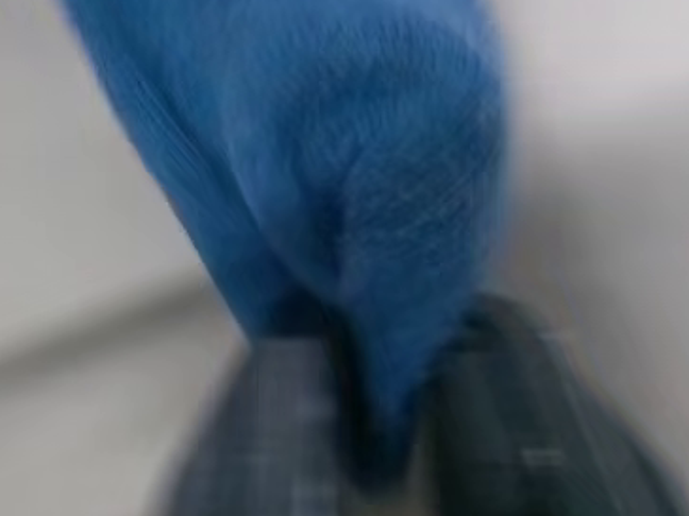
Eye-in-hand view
If I'm looking through this camera, how far away is the surface at x=380, y=378 in millimeters? Leave out the unit. -> 74
Is the surface at x=236, y=371 less than 28 mm out from the lens? Yes or no? -> No
Give me the depth of the surface at x=480, y=369. In millimeters, please. Leave out the unit. -> 70
Please determine how far apart the surface at x=655, y=481 and the surface at x=236, y=371 are. In millimeters, please. Leave out the unit. -> 38
Tell me how far into the scene the surface at x=655, y=481 sits, measured from the camera. In millimeters, please. Leave out the unit. -> 66
What's the camera's distance to the surface at x=386, y=462 in millimeters? Leave out the unit. -> 77
I want to know how far the surface at x=284, y=416 is from the camera. In millimeters, please. Leave out the unit. -> 67
How long would a straight line from the surface at x=386, y=462 to the surface at x=480, y=369 be in millimeters? Leave out the unit. -> 15
